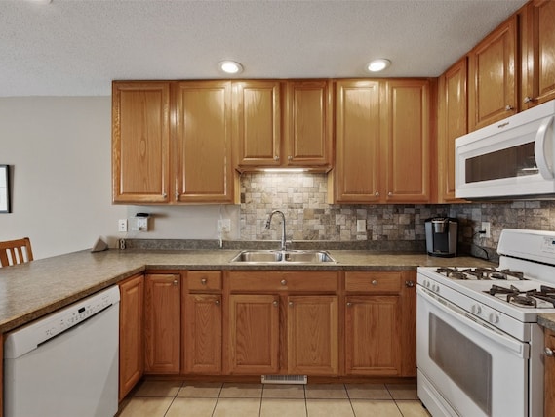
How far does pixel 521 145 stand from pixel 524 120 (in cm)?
11

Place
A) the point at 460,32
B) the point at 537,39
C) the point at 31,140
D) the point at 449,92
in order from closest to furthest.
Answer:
the point at 537,39 < the point at 460,32 < the point at 449,92 < the point at 31,140

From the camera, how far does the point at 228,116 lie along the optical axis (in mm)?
2202

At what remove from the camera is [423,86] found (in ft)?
7.23

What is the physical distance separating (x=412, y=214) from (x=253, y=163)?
1442 mm

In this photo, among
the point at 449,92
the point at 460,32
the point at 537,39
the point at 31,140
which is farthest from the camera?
the point at 31,140

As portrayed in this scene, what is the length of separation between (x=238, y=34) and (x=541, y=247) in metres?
1.99

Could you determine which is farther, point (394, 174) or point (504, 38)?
point (394, 174)

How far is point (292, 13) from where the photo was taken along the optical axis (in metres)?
1.48

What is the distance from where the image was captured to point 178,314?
6.29 ft

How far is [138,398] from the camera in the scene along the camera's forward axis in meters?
1.81

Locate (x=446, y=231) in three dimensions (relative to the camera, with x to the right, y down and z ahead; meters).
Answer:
(1.24, 0.17, 2.11)

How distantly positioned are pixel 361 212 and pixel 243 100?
4.47 feet

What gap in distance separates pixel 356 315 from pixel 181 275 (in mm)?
1212

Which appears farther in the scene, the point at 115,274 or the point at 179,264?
the point at 179,264

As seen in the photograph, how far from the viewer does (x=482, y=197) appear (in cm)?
162

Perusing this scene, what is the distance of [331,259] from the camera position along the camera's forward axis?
6.98 ft

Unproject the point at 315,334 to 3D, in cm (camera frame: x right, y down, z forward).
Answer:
(25, 85, 191)

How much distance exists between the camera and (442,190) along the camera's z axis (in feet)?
6.99

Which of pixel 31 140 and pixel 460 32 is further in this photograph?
pixel 31 140

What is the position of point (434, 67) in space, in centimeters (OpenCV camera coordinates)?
(114, -102, 208)

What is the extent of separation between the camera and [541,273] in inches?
57.5

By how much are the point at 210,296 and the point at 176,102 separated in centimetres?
151
